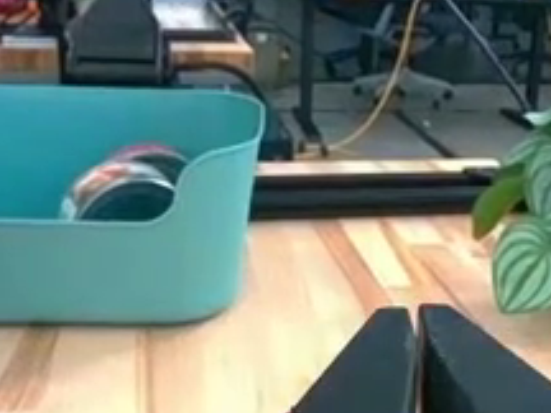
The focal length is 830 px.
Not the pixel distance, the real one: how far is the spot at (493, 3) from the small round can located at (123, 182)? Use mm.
4211
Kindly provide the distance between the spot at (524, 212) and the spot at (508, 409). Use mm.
600
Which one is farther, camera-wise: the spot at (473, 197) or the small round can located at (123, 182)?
spot at (473, 197)
